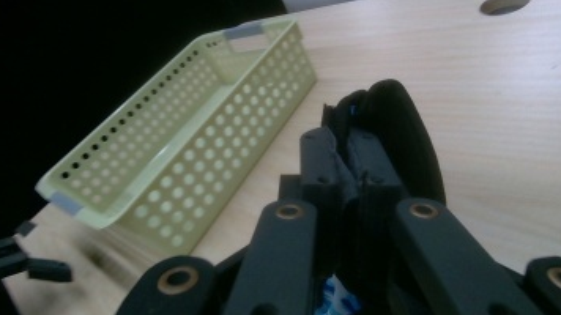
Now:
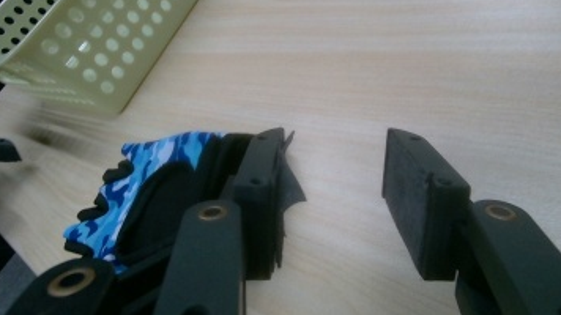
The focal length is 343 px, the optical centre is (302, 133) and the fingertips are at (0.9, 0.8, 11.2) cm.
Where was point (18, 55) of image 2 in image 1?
[117, 222]
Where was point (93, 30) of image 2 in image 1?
[176, 192]
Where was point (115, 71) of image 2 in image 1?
[186, 225]
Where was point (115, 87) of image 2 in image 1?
[183, 239]
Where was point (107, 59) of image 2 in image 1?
[182, 215]
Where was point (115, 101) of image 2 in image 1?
[180, 252]
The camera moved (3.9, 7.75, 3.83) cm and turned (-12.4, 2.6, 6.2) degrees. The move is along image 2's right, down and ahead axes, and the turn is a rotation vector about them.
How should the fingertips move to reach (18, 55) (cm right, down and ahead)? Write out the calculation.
Same point in image 1: (117, 222)
Lens distortion: small
With the camera's turn undone = (117, 222) rotated by (12.4, -2.6, -6.2) degrees = (111, 167)
Disparity in y = 167 - 55 = 112 px
Pixels from centre = 167 - 133 = 34 px
Depth = (focal length * move down - pixels from centre * move ahead) / disparity = (343 * 7.75 - 34 * 3.83) / 112 = (2658.25 - 130.22) / 112 = 2528.03 / 112 = 22.6 cm
Right of the camera: about -19.0 cm
Down from the camera: about -5.2 cm
Offset = (right, down, depth) - fingertips = (-19.0, -5.2, 22.6) - (0.9, 0.8, 11.2) = (-19.9, -6.0, 11.4) cm
Between the fingers? no
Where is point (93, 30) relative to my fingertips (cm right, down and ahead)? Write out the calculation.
Same point in image 1: (176, 192)
Lens distortion: small
With the camera's turn undone = (176, 192) rotated by (12.4, -2.6, -6.2) degrees = (164, 132)
Disparity in y = 132 - 30 = 102 px
Pixels from centre = 132 - 133 = -1 px
Depth = (focal length * move down - pixels from centre * move ahead) / disparity = (343 * 7.75 - (-1) * 3.83) / 102 = (2658.25 - (-3.83)) / 102 = 2662.08 / 102 = 26.1 cm
Right of the camera = (x - centre x) * depth / focal length = (93 - 302) * 26.1 / 343 = -15.9 cm
Down from the camera = (y - centre y) * depth / focal length = (30 - 133) * 26.1 / 343 = -7.8 cm
Offset = (right, down, depth) - fingertips = (-15.9, -7.8, 26.1) - (0.9, 0.8, 11.2) = (-16.8, -8.6, 14.9) cm
Between the fingers? no
